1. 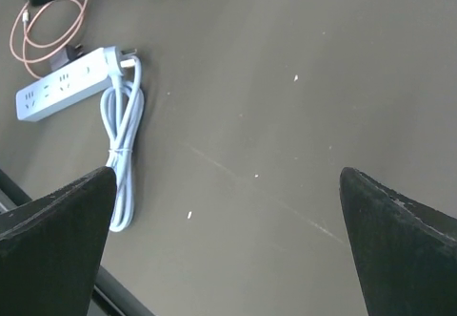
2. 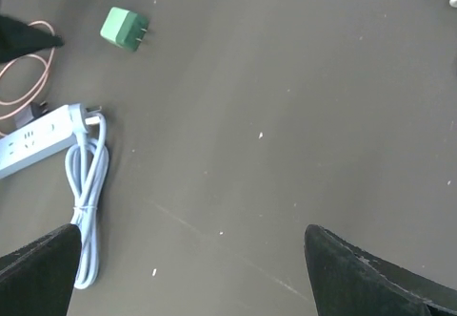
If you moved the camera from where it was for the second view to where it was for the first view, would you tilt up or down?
down
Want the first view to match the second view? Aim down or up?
up
